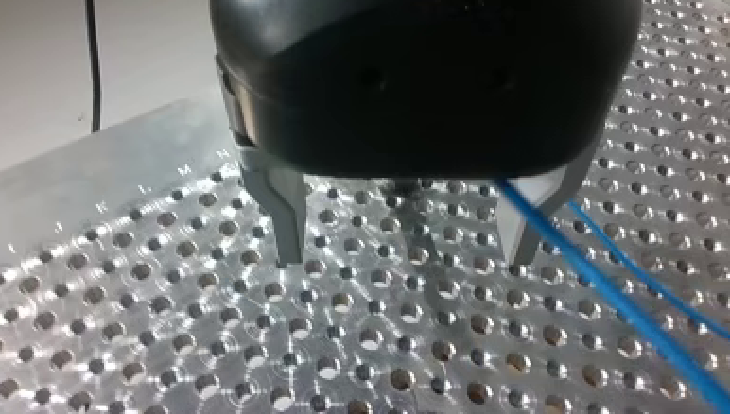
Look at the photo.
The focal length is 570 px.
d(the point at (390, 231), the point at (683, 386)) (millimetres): 129
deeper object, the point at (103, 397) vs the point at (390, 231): point at (390, 231)
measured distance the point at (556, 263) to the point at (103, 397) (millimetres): 188
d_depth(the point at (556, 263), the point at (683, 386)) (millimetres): 34
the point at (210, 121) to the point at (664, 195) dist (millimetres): 228
